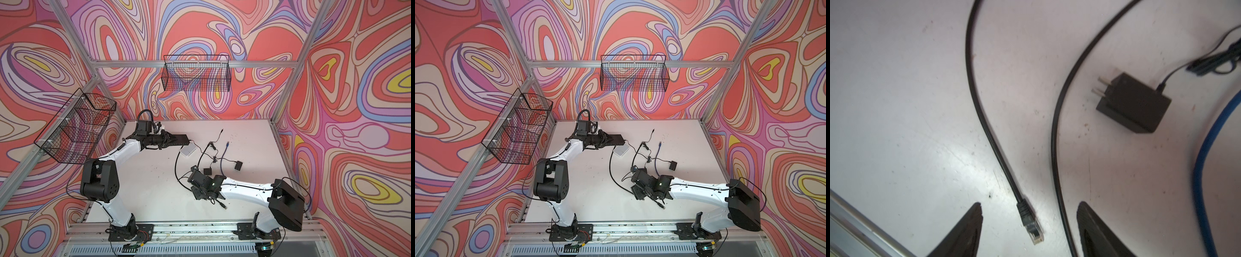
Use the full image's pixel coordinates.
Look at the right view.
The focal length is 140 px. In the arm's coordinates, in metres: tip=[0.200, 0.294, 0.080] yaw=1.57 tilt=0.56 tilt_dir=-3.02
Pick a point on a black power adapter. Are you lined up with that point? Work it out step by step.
Black power adapter: pixel (1135, 103)
Going straight down, the gripper lands at: (1030, 182)
Error right in the picture ~ 0.097 m
Error up in the picture ~ 0.074 m
Picture right, in the arm's axes = (cos(yaw), sin(yaw)) = (cos(1.57), sin(1.57)) = (0.001, 1.000)
Picture up, in the arm's axes = (-sin(yaw), cos(yaw)) = (-1.000, 0.001)
Move = error right * picture right + error up * picture up = 0.097 * (0.001, 1.000) + 0.074 * (-1.000, 0.001) = (-0.074, 0.097) m
Target = tip + move = (0.200, 0.294) + (-0.074, 0.097) = (0.126, 0.391) m
Distance to move = sqrt((-0.074)**2 + 0.097**2) = 0.122 m
Lined up (within 0.02 m)? 0.122 >= 0.02, so no
